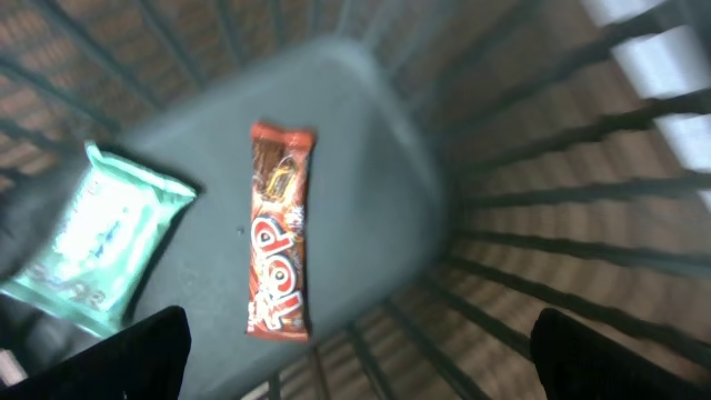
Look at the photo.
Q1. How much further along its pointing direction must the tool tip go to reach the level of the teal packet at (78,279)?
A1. 5.3 in

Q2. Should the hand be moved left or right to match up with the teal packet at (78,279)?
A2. left

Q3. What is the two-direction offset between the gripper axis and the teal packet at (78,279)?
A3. left by 7.9 in; down by 3.6 in

